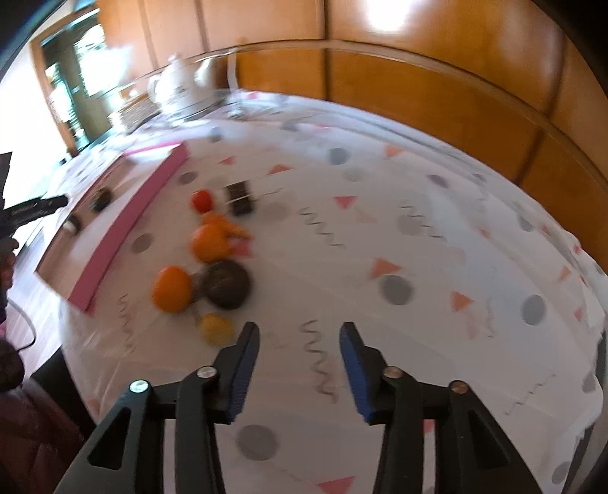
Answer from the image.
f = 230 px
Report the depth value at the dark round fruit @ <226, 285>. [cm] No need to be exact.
Roughly 18 centimetres
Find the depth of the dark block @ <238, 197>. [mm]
Roughly 226 millimetres
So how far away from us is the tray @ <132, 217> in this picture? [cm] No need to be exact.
Roughly 24 centimetres
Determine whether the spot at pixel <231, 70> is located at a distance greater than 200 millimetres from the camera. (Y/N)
Y
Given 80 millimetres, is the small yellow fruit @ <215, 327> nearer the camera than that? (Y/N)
N
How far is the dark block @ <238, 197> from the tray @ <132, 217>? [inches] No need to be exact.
Roughly 6 inches
